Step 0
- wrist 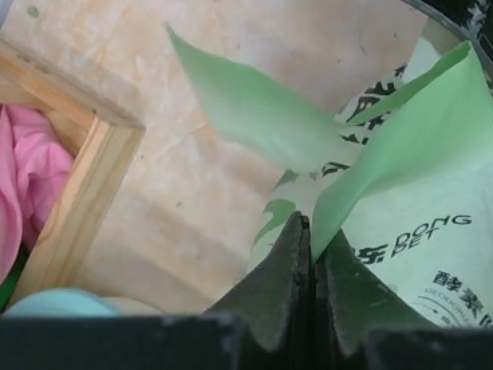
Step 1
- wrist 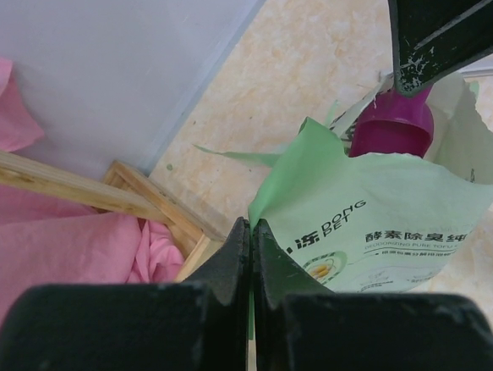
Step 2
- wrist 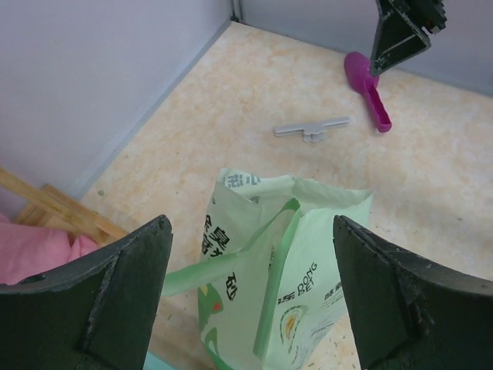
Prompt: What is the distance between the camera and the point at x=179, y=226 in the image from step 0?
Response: 481 mm

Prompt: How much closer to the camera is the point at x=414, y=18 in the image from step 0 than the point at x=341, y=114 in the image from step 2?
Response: 211 mm

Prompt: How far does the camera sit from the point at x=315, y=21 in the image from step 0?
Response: 427 mm

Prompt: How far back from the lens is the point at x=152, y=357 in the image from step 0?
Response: 34 mm

